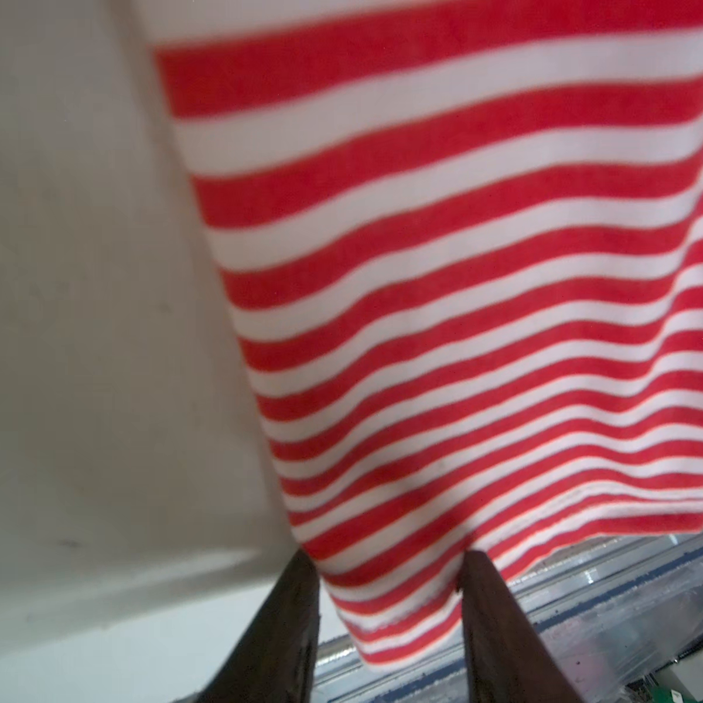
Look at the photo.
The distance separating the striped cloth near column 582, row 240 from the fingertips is 80mm.
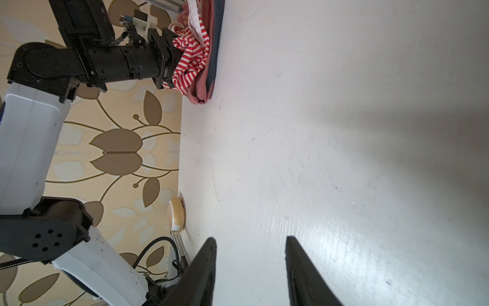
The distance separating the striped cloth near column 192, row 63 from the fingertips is 365mm.
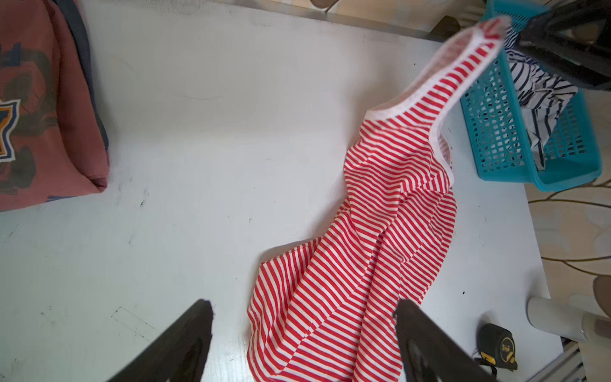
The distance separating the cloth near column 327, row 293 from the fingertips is 228mm.
